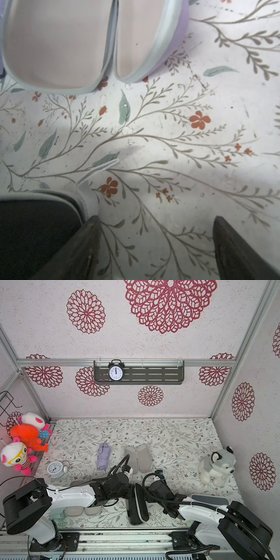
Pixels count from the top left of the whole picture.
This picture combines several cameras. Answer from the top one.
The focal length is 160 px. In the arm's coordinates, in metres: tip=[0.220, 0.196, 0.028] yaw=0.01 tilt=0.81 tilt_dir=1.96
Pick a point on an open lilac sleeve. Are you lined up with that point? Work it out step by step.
Open lilac sleeve: pixel (80, 43)
Spot straight below the gripper: (166, 220)
Gap right in the picture ≈ -0.086 m
Gap up in the picture ≈ 0.155 m
Picture right, in the arm's axes = (cos(yaw), sin(yaw)) = (cos(0.01), sin(0.01)) = (1.000, 0.010)
Picture up, in the arm's axes = (-sin(yaw), cos(yaw)) = (-0.010, 1.000)
Move = gap right * picture right + gap up * picture up = -0.086 * (1.000, 0.010) + 0.155 * (-0.010, 1.000) = (-0.088, 0.154) m
Goal = tip + move = (0.220, 0.196) + (-0.088, 0.154) = (0.132, 0.350) m
Distance to move = sqrt((-0.088)^2 + 0.154^2) = 0.177 m
Lined up (within 0.02 m)? 0.177 >= 0.02, so no
